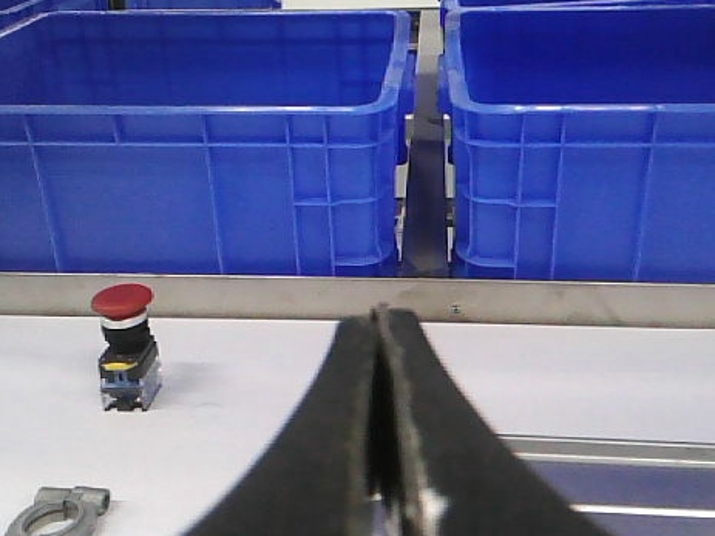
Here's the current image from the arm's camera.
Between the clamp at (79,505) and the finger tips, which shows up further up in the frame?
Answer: the finger tips
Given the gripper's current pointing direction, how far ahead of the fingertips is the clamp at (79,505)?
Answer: 21.5 centimeters
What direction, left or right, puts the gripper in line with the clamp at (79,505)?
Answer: left
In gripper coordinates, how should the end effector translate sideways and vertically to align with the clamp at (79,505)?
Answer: 15.4 centimeters to the left; 23.9 centimeters down
